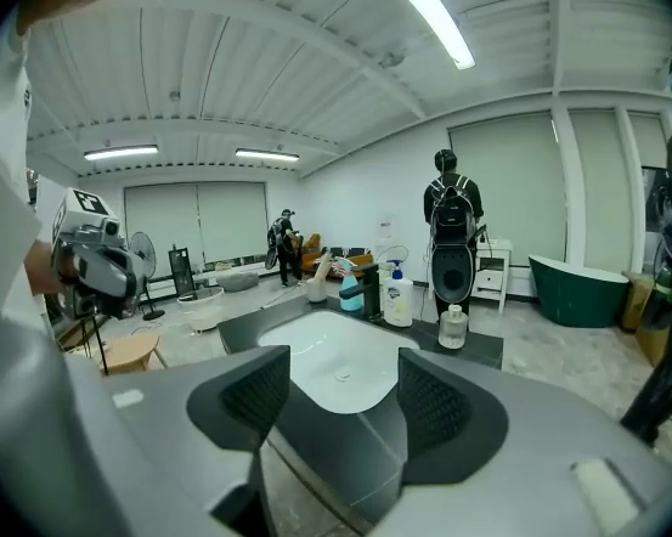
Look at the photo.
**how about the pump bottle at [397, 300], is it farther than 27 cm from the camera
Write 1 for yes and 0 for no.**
1

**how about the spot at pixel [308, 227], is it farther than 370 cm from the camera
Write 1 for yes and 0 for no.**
1

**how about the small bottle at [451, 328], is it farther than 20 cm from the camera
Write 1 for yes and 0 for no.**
1

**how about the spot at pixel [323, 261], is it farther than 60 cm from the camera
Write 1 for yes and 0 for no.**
1

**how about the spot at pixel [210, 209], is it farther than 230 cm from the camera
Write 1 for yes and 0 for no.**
1

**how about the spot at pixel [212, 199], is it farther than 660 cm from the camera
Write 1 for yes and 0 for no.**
0

